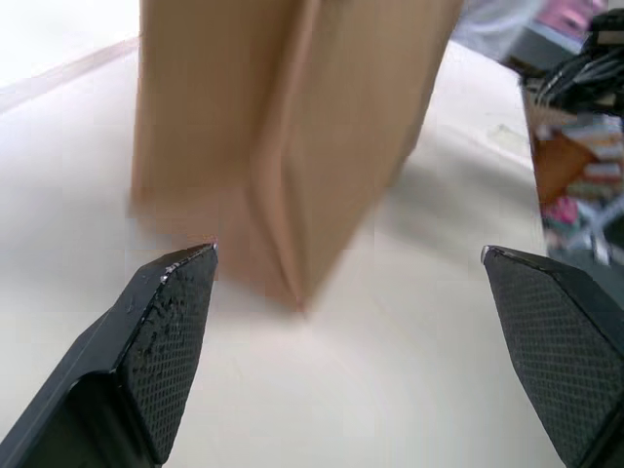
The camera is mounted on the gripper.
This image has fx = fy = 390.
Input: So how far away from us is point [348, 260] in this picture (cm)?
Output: That's 22.7 centimeters.
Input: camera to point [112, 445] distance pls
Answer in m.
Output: Estimated at 0.059 meters.
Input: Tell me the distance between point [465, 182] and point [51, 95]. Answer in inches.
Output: Approximately 12.9 inches.
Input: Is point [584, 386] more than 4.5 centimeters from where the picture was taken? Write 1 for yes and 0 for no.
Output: 1
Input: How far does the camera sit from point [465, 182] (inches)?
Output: Looks like 13.8 inches.
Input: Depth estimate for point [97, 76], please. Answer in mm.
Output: Point [97, 76] sits about 271 millimeters away.
